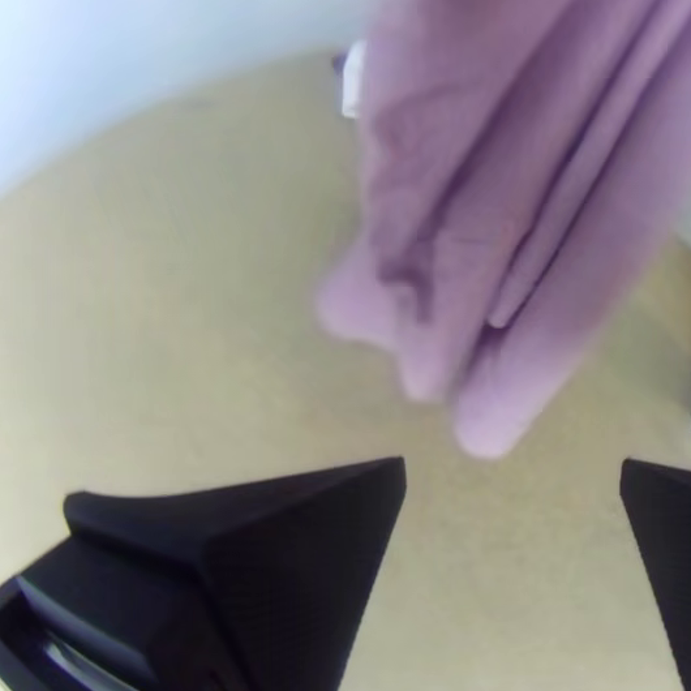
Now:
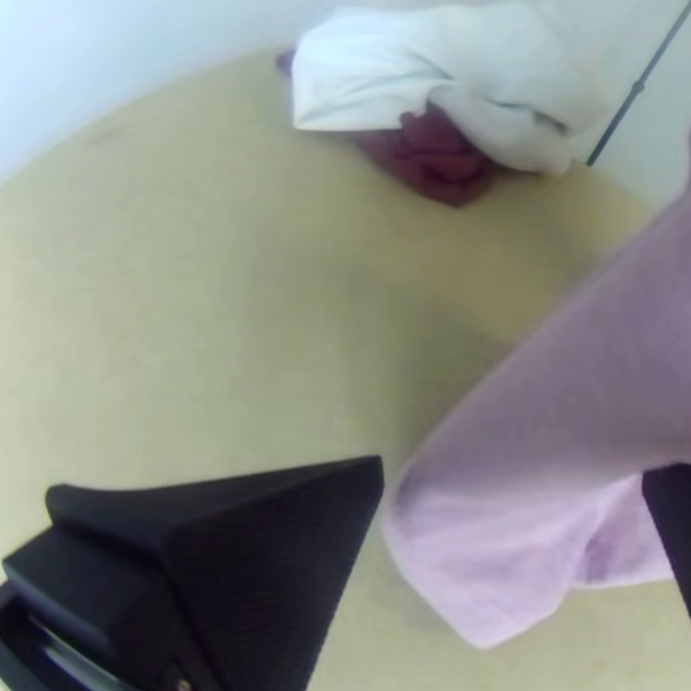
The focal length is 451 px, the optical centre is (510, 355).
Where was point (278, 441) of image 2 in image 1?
[305, 296]
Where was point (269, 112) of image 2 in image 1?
[326, 104]
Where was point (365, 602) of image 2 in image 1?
[336, 391]
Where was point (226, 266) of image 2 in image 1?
[288, 200]
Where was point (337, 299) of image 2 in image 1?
[358, 227]
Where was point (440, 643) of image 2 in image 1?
[376, 427]
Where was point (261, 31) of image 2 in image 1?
[323, 36]
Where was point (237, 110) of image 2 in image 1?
[302, 100]
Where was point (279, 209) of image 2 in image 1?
[328, 170]
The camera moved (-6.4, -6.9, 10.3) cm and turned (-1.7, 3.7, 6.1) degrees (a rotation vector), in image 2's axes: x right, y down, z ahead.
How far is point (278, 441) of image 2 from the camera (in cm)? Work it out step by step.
Match in image 1: (305, 296)
Lens distortion: too large to triangulate
Depth ≈ 17.2 cm
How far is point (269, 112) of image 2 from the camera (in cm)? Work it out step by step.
Match in image 1: (326, 104)
Lens distortion: too large to triangulate
Depth ≈ 30.3 cm
